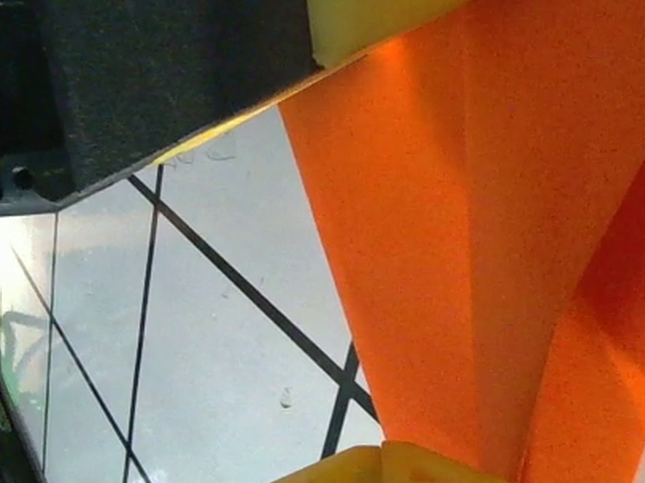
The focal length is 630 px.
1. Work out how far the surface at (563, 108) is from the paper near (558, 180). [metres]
0.010 metres.
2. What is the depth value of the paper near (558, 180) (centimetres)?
8.7 centimetres.
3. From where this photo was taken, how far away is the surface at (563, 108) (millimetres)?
85 millimetres.
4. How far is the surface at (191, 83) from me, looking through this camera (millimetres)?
75 millimetres.
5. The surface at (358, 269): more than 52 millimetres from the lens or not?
Yep.
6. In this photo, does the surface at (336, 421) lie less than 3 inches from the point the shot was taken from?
Nope.
